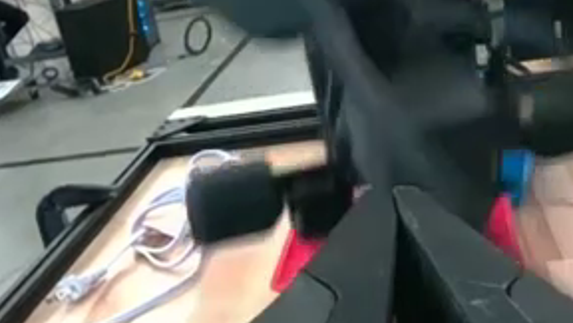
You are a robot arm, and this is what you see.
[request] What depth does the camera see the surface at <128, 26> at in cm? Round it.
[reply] Maybe 448 cm.
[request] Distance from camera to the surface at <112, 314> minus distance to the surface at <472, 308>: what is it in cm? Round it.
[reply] By about 45 cm.
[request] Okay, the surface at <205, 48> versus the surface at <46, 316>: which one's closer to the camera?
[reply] Looks like the surface at <46, 316>.
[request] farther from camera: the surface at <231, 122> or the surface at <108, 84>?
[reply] The farther one is the surface at <108, 84>.
